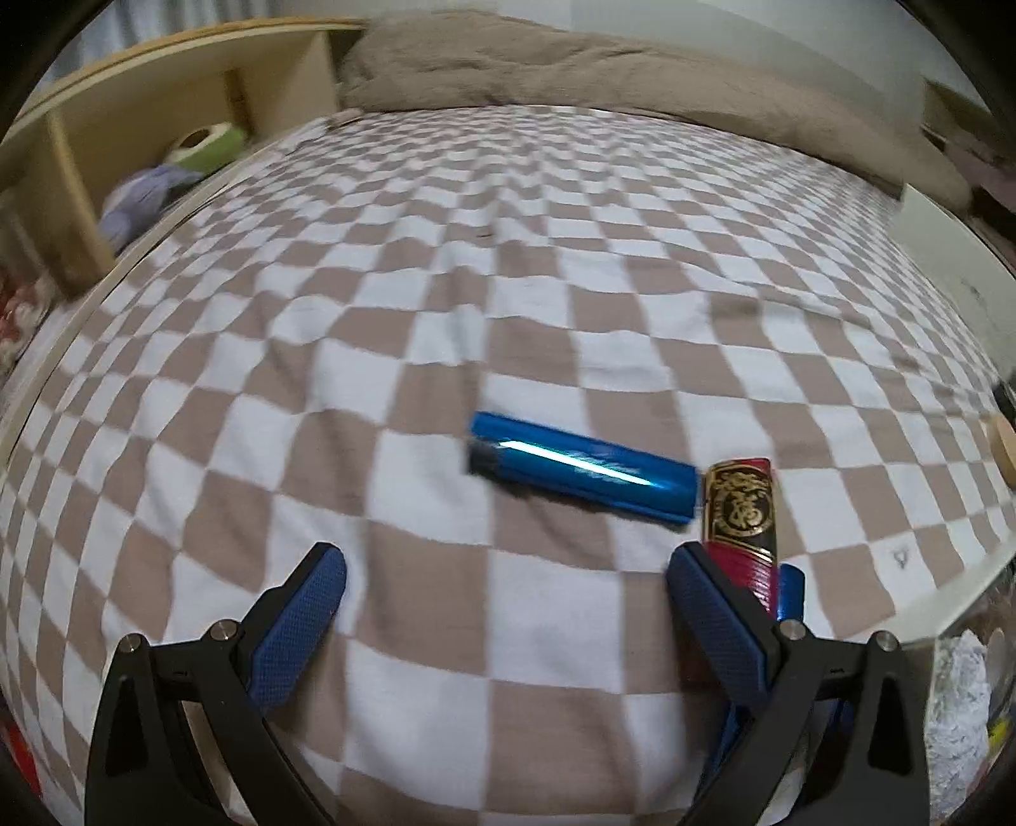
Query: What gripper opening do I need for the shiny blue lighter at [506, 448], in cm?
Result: 1.9 centimetres.
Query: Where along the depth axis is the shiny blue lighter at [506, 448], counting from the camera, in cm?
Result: 12.1 centimetres.
